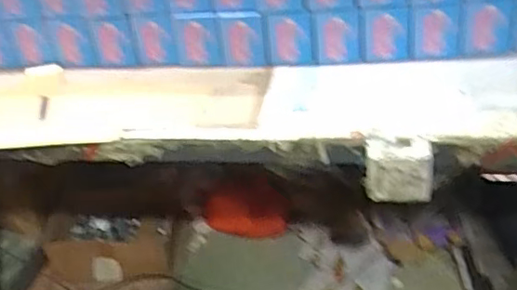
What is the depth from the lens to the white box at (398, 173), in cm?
82.1
